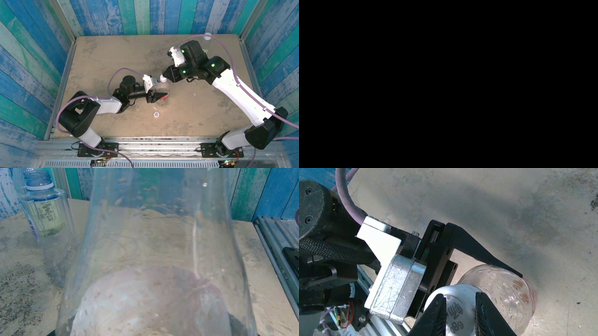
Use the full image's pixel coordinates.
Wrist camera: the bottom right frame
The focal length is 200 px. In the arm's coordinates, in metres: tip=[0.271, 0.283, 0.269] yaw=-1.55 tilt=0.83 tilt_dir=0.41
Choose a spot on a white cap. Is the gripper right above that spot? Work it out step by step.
White cap: at (457, 318)
Where the gripper would land: (466, 302)
Gap right in the image ≈ -0.005 m
Gap up in the image ≈ -0.008 m
Image right, in the arm's axes = (cos(yaw), sin(yaw)) = (cos(-1.55), sin(-1.55)) = (0.021, -1.000)
Image up, in the arm's axes = (-sin(yaw), cos(yaw)) = (1.000, 0.021)
Move = gap right · image right + gap up · image up = -0.005 · (0.021, -1.000) + (-0.008) · (1.000, 0.021) = (-0.008, 0.005) m
Goal = tip + move = (0.271, 0.283) + (-0.008, 0.005) = (0.263, 0.288) m
Length of the move = √((-0.008)² + 0.005²) = 0.009 m
Lined up (within 0.02 m)? 0.009 < 0.02, so yes
